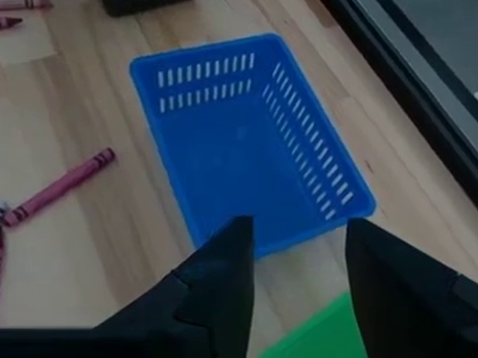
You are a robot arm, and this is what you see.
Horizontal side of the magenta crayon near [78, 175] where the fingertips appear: right
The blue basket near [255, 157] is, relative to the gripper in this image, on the left.
